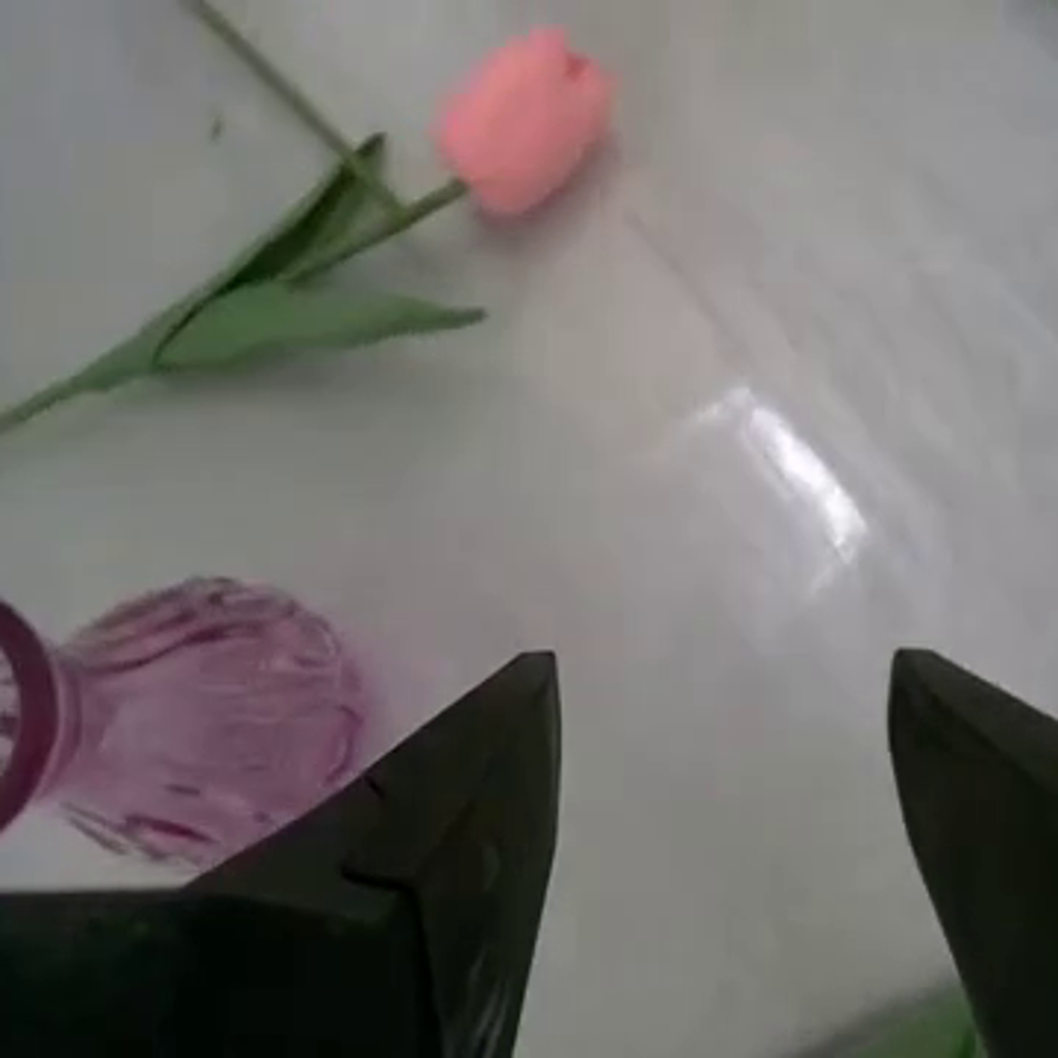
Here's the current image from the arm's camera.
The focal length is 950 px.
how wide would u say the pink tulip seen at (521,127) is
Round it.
Approx. 4cm
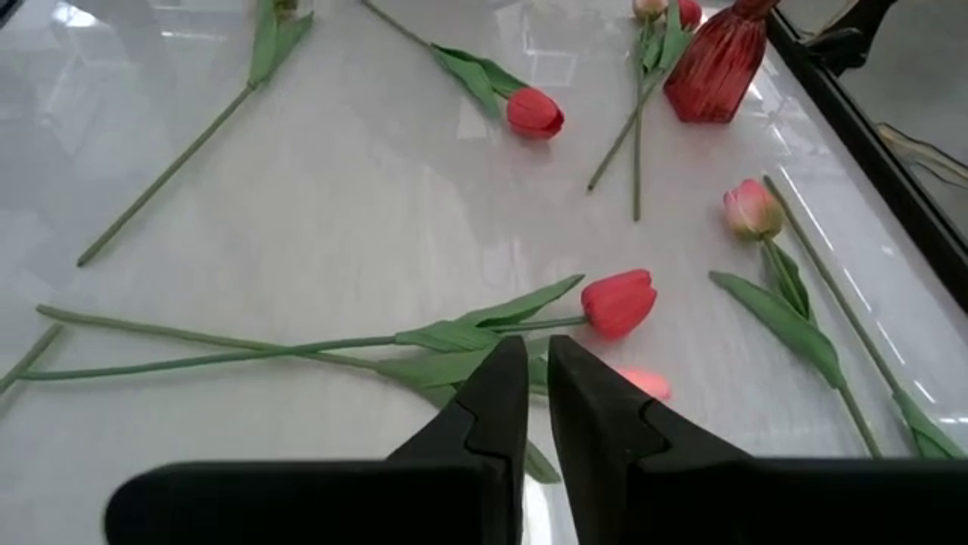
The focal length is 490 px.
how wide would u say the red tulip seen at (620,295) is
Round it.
Approx. 4cm
